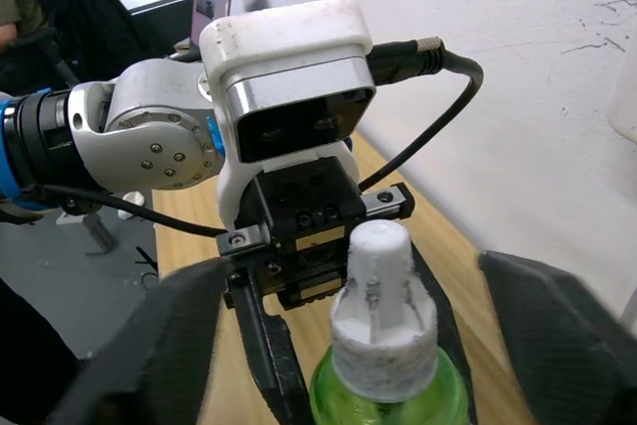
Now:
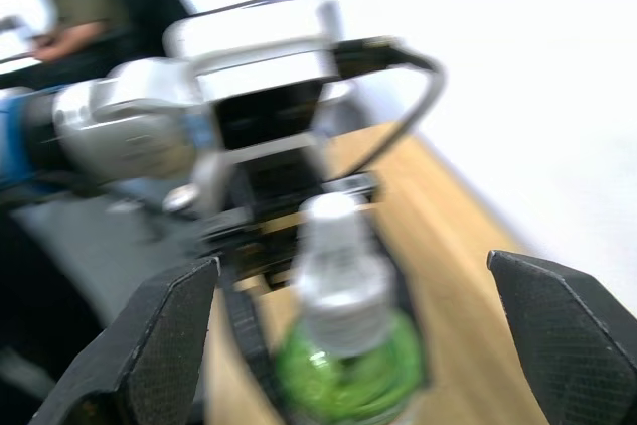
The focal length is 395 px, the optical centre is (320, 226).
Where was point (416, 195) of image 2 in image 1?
hidden
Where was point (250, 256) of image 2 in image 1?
moved
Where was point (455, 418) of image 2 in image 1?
hidden
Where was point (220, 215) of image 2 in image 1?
moved
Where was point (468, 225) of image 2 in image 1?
hidden
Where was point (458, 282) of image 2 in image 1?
hidden
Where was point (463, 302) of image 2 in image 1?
hidden
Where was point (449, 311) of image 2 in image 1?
hidden
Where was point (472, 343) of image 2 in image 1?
hidden
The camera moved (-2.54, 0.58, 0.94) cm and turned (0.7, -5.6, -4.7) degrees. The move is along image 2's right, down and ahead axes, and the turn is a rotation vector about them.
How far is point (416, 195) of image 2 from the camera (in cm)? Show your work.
Same point in image 1: hidden, so can't triangulate
Depth ≈ 43.5 cm
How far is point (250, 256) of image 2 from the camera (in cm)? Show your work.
Same point in image 1: it moved, so can't triangulate
Depth ≈ 15.8 cm
